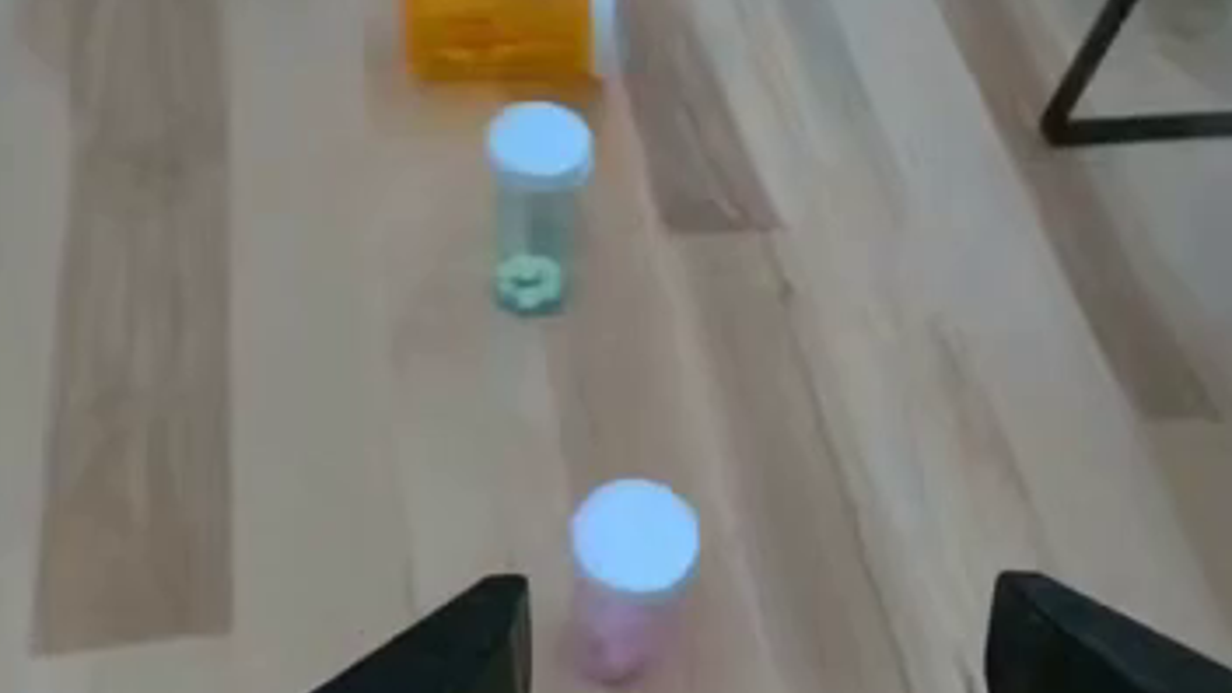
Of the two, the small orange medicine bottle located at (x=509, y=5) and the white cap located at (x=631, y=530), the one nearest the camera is the white cap.
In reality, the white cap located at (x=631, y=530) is 26 mm wide.
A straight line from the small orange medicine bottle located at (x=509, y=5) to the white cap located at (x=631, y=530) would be 205 mm long.
